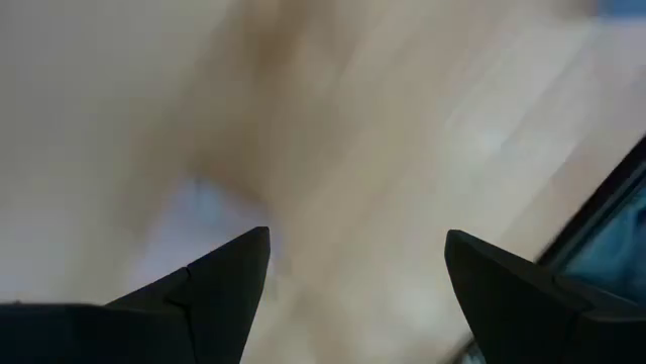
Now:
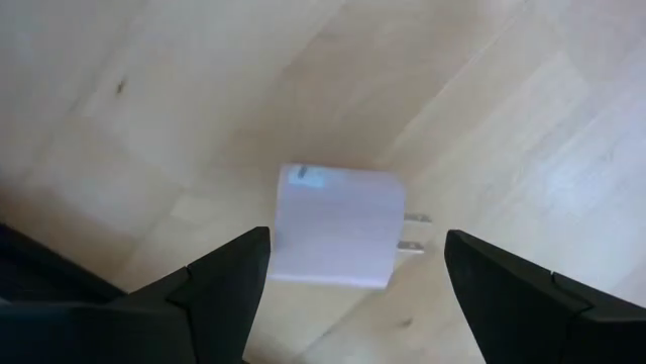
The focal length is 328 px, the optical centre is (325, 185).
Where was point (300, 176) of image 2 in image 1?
hidden
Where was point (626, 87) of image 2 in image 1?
[430, 149]
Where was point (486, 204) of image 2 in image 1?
[346, 262]
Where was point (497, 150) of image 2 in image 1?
[341, 220]
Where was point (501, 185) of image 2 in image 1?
[354, 244]
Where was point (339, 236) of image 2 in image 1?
hidden
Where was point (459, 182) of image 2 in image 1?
[317, 252]
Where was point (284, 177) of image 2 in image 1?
hidden
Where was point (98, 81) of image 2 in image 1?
out of view
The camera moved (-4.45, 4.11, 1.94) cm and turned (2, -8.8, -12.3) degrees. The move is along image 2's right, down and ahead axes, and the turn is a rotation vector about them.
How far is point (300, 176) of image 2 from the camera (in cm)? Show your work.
Match in image 1: hidden, so can't triangulate
Depth ≈ 12.0 cm
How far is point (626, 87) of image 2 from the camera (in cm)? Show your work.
Match in image 1: (430, 149)
Lens distortion: small
Corrected for the turn = (430, 149) rotated by (-2, 8.8, 12.3) degrees = (493, 189)
Disparity in x = 493 − 626 = -133 px
Pixels from centre = 493 − 325 = 168 px
Depth = (focal length × move right − pixels from centre × move ahead) / disparity = (328 × (-4.45) − 168 × 1.94) / (-133) = (-1459.6 − 325.92) / (-133) = -1785.52 / (-133) = 13.4 cm
